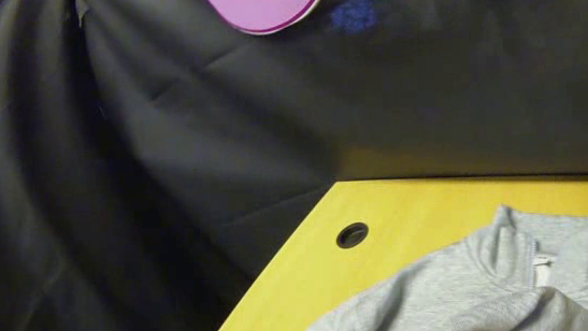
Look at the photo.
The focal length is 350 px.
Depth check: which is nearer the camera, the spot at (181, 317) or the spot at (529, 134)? The spot at (529, 134).
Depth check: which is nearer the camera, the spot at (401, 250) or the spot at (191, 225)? The spot at (401, 250).
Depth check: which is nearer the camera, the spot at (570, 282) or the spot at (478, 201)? The spot at (570, 282).
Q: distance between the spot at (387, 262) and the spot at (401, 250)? 0.028 meters.
